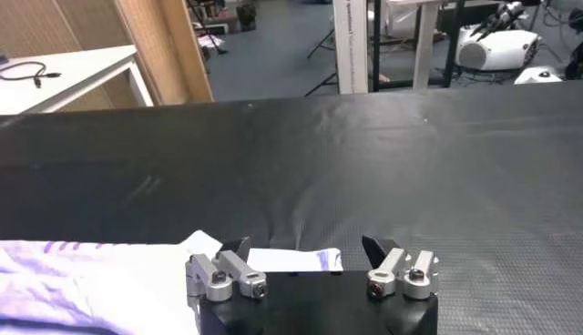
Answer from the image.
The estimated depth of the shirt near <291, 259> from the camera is 27 cm.
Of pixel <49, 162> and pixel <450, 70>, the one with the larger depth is pixel <450, 70>.
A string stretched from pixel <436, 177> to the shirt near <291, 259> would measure 18 cm.
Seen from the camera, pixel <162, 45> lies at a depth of 210 cm.
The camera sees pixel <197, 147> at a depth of 44 cm.
